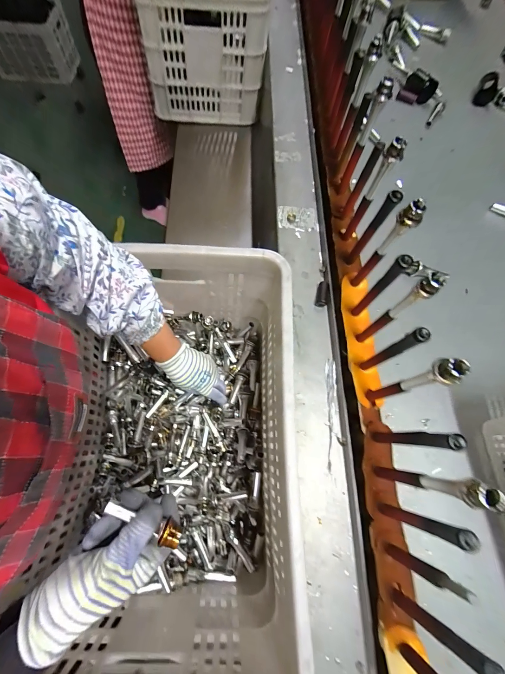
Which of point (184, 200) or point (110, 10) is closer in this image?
point (110, 10)

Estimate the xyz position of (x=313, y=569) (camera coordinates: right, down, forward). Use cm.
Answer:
(8.5, 32.9, 34.4)

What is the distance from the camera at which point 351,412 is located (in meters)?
0.472

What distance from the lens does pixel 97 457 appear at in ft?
1.447

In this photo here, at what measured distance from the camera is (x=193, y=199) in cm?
123.9

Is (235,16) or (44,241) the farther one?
(235,16)

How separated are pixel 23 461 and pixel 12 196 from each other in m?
0.225

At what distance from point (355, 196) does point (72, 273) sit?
49.6cm

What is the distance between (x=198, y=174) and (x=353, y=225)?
2.826 ft

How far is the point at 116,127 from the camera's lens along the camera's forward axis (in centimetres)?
108.0

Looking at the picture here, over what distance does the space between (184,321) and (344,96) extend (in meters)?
0.570

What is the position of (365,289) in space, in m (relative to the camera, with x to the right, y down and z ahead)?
(0.200, -0.079, 0.504)

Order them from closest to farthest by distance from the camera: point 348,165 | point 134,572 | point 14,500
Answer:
point 14,500 < point 134,572 < point 348,165

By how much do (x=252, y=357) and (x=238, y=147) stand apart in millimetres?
871

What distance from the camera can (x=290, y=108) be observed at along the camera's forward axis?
3.177 ft

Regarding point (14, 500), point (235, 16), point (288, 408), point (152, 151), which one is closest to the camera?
point (14, 500)

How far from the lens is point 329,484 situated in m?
0.392

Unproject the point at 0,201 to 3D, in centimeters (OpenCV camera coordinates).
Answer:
(-21.4, -11.3, 21.8)

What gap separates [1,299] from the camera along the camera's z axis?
0.605 ft

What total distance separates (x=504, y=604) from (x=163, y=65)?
1441 millimetres

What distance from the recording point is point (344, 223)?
0.571 meters

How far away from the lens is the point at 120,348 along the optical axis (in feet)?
1.637

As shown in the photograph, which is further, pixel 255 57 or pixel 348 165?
pixel 255 57
